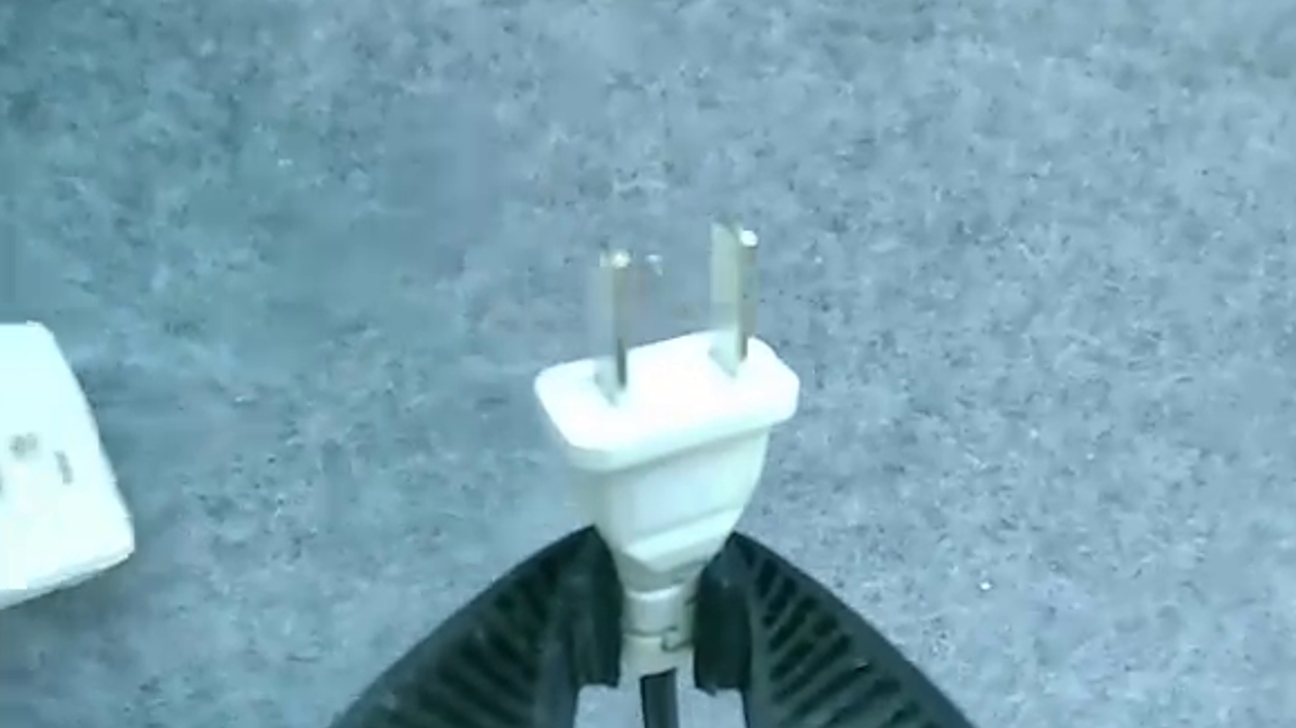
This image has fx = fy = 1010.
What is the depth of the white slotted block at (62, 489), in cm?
18.9
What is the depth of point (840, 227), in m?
0.219
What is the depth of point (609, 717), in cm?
21.8
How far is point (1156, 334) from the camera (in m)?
0.230
